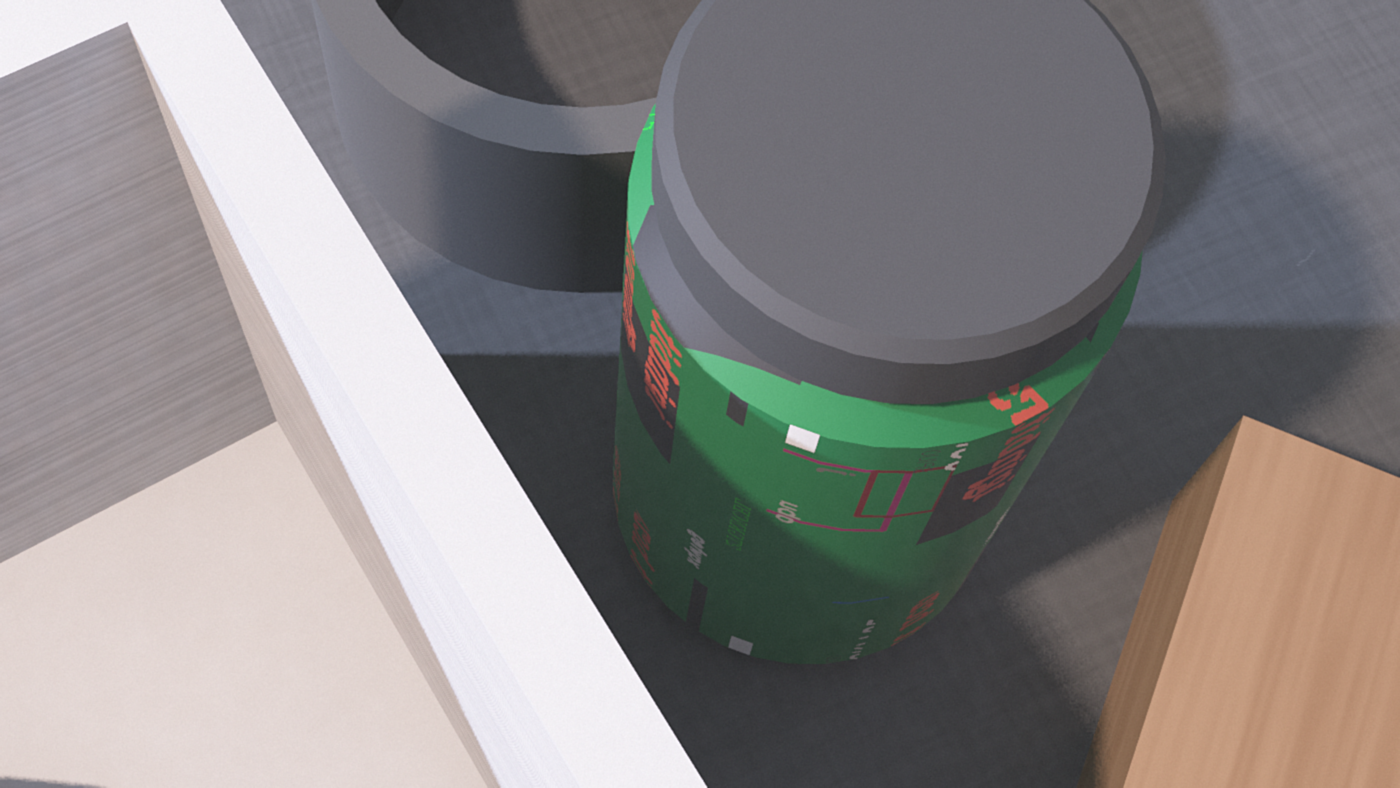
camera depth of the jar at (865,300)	0.20 metres
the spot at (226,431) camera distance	0.31 metres
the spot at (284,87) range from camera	0.35 metres
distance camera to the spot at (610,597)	0.31 metres
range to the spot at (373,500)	0.23 metres
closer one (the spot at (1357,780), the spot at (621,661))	The spot at (621,661)
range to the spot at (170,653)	0.30 metres
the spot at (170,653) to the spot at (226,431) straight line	0.04 metres
